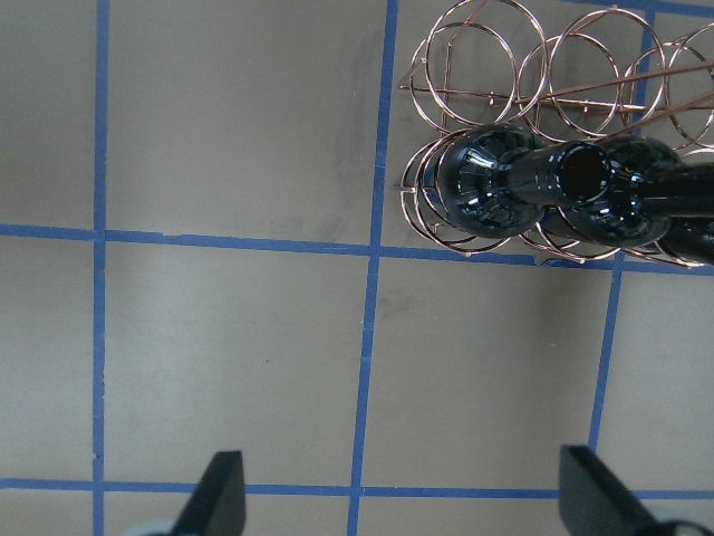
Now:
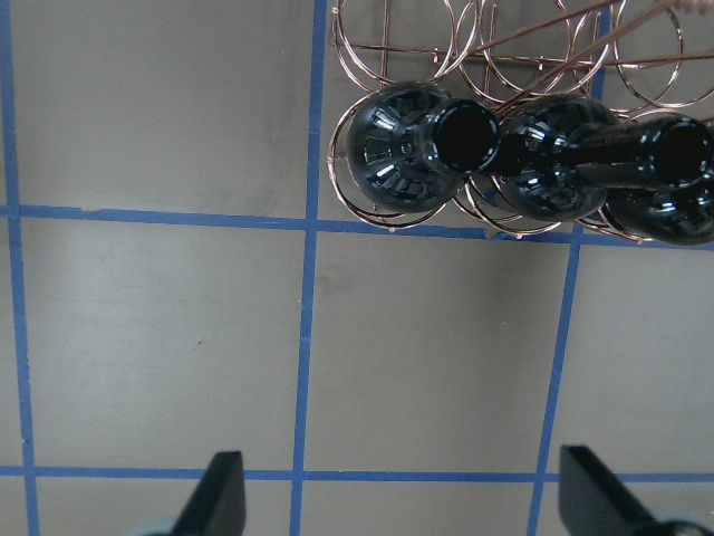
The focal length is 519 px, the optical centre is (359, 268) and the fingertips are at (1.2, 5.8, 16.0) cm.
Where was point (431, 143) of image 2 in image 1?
[554, 177]
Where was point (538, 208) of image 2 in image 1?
[606, 234]
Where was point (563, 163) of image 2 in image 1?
[639, 196]
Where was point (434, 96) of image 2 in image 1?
[517, 136]
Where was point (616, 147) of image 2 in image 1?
[703, 183]
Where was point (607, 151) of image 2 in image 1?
[694, 185]
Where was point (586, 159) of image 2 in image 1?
[664, 192]
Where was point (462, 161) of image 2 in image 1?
[585, 192]
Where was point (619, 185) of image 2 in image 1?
[694, 215]
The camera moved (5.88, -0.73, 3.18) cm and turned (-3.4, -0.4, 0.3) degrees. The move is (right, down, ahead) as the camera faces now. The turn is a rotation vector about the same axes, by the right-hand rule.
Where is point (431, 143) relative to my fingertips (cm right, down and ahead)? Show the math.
Match in image 1: (554, 177)
Lens distortion: small
Without the rotation = (554, 177) rotated by (3.4, 0.4, -0.3) degrees = (560, 144)
Disparity in x = 560 − 431 = 129 px
Pixels from centre = 560 − 359 = 201 px
Depth = (focal length × move right − pixels from centre × move ahead) / disparity = (519 × 5.88 − 201 × 3.18) / 129 = (3051.72 − 639.18) / 129 = 2412.54 / 129 = 18.7 cm
Right of the camera = (x − centre x) × depth / focal length = (431 − 359) × 18.7 / 519 = 2.6 cm
Down from the camera = (y − centre y) × depth / focal length = (143 − 268) × 18.7 / 519 = -4.5 cm
From the fingertips = (right, down, depth) − fingertips = (2.6, -4.5, 18.7) − (1.2, 5.8, 16.0) = (1.4, -10.3, 2.7) cm
Is that point where the fingertips would close? no
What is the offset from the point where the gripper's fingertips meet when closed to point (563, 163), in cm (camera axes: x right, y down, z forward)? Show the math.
Match in image 1: (639, 196)
Lens distortion: small
Without the rotation = (639, 196) rotated by (3.4, 0.4, -0.3) degrees = (646, 162)
Disparity in x = 646 − 563 = 83 px
Pixels from centre = 646 − 359 = 287 px
Depth = (focal length × move right − pixels from centre × move ahead) / disparity = (519 × 5.88 − 287 × 3.18) / 83 = (3051.72 − 912.66) / 83 = 2139.06 / 83 = 25.8 cm
Right of the camera = (x − centre x) × depth / focal length = (563 − 359) × 25.8 / 519 = 10.1 cm
Down from the camera = (y − centre y) × depth / focal length = (163 − 268) × 25.8 / 519 = -5.2 cm
From the fingertips = (right, down, depth) − fingertips = (10.1, -5.2, 25.8) − (1.2, 5.8, 16.0) = (8.9, -11.0, 9.8) cm
Is that point where the fingertips would close? no
